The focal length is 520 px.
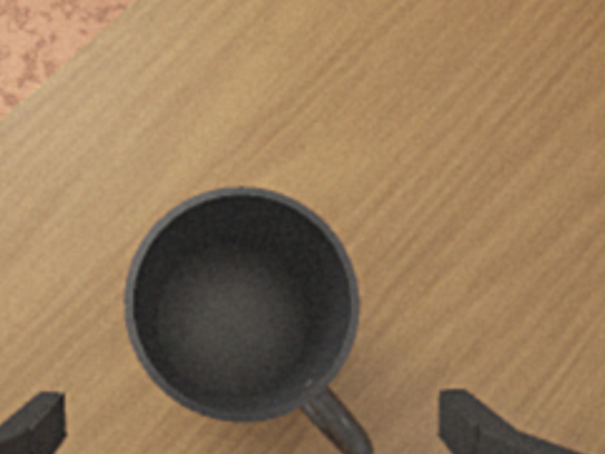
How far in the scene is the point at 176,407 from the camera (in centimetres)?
24.4

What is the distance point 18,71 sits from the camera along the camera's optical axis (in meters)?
1.024

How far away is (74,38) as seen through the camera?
106.2 cm

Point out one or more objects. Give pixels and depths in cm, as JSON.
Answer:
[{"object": "mug", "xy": [247, 312], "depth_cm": 25.7}]

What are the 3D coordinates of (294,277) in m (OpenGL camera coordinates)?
(-0.006, -0.026, -0.265)

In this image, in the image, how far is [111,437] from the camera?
9.25 inches

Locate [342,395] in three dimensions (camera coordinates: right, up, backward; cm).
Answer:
(1.8, -8.3, -25.9)

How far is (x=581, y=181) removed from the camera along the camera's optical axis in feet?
1.018

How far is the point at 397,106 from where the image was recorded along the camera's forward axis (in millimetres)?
303

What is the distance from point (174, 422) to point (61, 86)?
0.187 metres

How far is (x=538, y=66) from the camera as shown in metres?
0.324

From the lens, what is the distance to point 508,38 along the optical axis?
32.6cm
